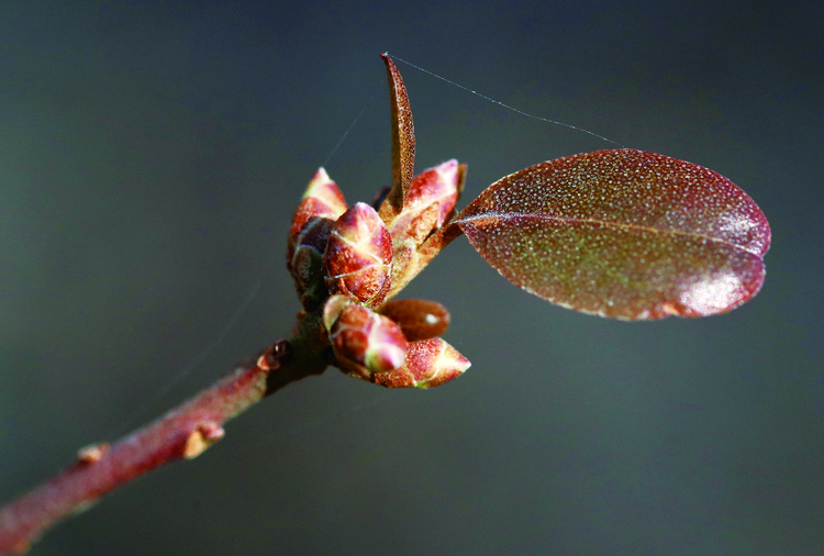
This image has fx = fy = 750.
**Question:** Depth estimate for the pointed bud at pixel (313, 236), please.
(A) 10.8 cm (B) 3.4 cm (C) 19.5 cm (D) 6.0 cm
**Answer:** D

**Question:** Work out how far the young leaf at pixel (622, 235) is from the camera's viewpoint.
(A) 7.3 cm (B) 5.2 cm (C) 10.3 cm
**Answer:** B

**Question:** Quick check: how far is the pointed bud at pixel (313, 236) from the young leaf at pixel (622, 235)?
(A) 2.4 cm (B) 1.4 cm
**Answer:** A

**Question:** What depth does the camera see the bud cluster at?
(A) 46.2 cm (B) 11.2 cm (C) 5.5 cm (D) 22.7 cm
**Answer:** C

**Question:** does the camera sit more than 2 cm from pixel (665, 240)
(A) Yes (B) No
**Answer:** A

